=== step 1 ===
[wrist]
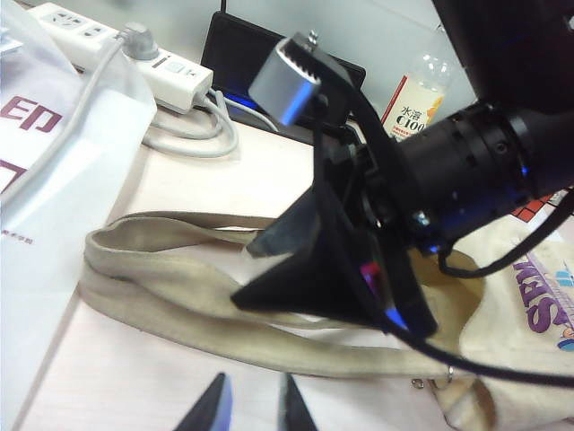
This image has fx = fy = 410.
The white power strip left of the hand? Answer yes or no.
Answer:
Yes.
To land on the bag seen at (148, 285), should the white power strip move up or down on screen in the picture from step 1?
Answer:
Down.
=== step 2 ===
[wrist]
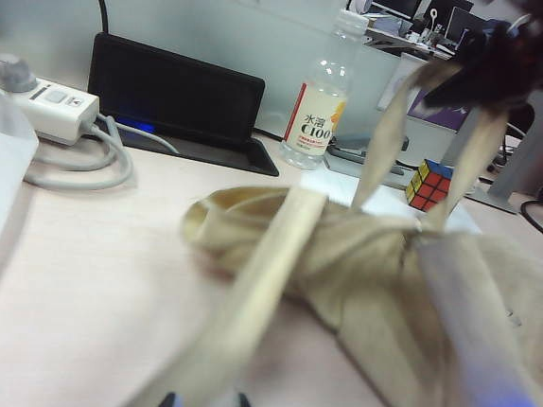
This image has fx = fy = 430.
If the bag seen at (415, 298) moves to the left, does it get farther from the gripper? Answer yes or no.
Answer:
No.
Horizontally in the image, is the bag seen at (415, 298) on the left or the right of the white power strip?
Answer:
Right.
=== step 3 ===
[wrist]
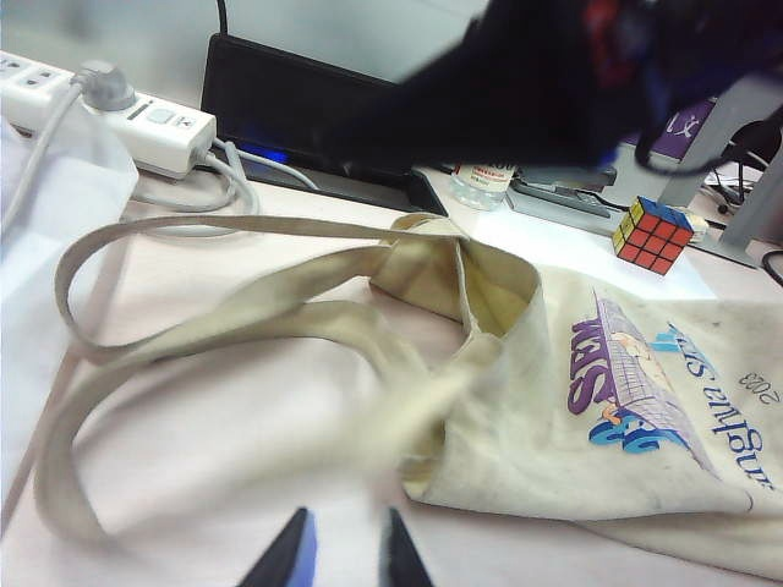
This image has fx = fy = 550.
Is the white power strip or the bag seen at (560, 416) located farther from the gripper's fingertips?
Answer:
The white power strip.
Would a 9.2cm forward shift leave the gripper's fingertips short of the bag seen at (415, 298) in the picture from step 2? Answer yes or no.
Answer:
Yes.
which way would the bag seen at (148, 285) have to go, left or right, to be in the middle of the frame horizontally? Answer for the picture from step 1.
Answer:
Right.
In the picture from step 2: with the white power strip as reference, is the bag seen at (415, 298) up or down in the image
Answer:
Down.
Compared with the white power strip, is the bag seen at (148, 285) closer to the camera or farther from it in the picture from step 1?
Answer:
Closer.
